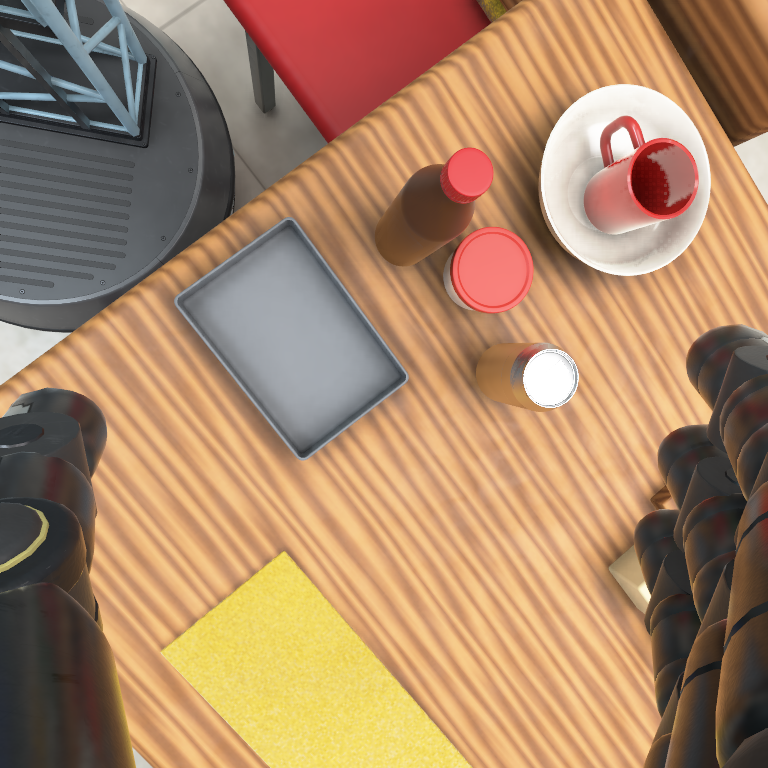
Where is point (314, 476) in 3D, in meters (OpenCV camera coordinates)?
(-0.073, 0.098, 0.571)

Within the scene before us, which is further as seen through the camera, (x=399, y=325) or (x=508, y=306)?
(x=399, y=325)

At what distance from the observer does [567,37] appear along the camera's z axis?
586 millimetres

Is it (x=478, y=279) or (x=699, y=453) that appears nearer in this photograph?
(x=699, y=453)

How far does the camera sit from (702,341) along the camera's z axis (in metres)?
0.14

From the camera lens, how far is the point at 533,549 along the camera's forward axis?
0.62 m

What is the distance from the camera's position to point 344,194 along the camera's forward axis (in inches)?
21.91

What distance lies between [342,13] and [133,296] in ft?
2.00

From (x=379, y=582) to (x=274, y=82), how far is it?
3.390 ft

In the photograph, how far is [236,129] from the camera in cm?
123.2

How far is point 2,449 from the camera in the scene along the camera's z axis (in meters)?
0.12

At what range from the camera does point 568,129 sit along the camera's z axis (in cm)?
56.7

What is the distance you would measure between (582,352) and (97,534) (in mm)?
548

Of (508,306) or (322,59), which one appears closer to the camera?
(508,306)

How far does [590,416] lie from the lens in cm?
62.1

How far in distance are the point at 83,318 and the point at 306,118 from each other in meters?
0.68

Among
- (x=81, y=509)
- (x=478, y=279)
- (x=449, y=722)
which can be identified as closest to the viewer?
(x=81, y=509)

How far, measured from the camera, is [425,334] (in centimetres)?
58.1

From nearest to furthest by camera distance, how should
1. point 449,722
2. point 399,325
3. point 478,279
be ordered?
point 478,279
point 399,325
point 449,722

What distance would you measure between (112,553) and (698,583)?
0.56 metres

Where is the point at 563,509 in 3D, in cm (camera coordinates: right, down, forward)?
(20.7, 14.4, 62.3)

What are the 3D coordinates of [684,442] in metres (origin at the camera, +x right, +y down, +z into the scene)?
(0.084, 0.016, 0.151)

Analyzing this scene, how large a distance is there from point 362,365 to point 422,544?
20.9cm
